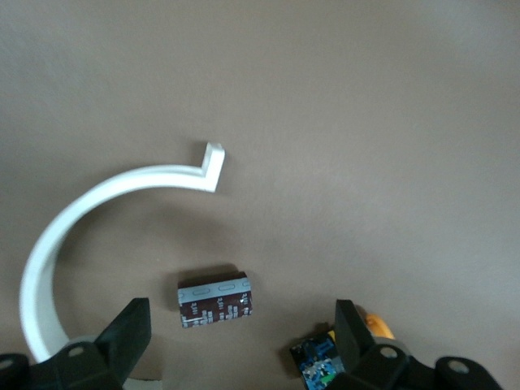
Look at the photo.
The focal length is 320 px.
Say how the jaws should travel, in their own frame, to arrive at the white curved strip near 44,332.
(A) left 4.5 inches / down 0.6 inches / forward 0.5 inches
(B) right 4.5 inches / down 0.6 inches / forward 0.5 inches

(A)

